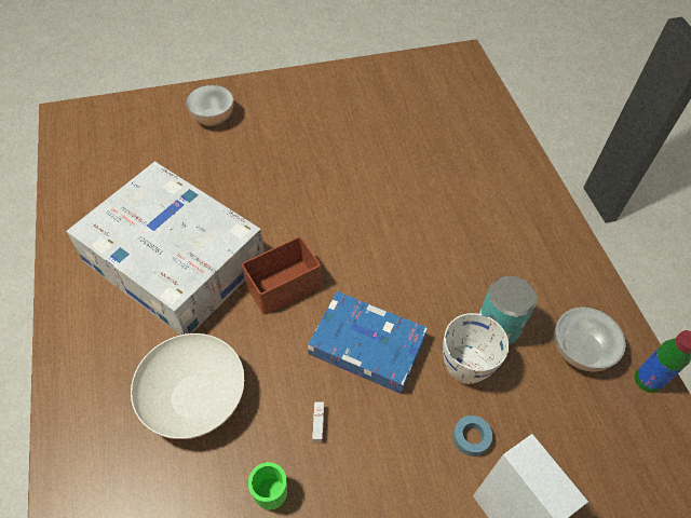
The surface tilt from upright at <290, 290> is 0 degrees.
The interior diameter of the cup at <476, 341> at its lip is 9.3 centimeters.
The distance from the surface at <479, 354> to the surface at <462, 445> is 16.2 centimeters.
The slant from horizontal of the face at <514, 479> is 90 degrees.
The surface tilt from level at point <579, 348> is 0 degrees.
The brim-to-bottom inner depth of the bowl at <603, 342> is 3.9 centimeters.
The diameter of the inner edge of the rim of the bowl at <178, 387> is 16.3 centimeters.
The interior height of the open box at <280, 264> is 6.4 centimeters.
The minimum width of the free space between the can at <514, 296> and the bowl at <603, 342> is 4.7 centimeters.
